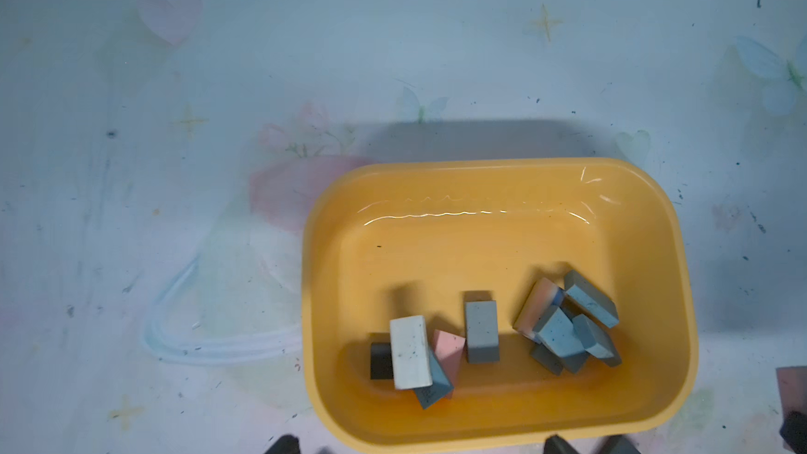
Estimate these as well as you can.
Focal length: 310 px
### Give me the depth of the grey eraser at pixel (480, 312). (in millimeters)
239 mm

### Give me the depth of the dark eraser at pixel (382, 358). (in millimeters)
232 mm

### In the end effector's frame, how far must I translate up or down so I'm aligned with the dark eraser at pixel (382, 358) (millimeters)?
81 mm down

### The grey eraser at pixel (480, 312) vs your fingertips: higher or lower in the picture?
higher

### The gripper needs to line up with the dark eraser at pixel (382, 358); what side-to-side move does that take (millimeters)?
32 mm left

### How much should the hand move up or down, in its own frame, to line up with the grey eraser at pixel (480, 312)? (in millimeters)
57 mm down

